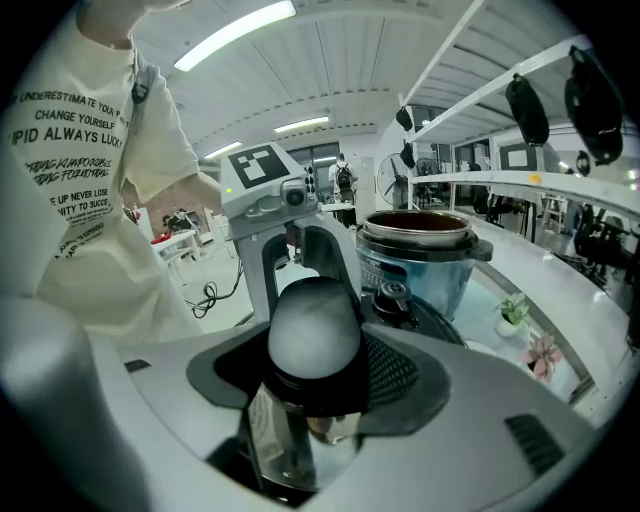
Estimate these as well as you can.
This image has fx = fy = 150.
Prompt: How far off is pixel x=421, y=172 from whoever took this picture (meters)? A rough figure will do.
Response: About 3.8 metres

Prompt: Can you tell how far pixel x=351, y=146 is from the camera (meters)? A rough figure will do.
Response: About 4.0 metres

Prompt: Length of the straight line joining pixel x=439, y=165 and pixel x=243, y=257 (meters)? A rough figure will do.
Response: About 6.0 metres

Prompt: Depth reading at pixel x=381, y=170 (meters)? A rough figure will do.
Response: About 3.8 metres

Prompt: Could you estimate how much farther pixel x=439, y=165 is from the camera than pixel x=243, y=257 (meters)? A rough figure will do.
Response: About 3.5 metres

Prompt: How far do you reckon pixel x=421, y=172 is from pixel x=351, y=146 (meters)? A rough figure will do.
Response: About 2.3 metres

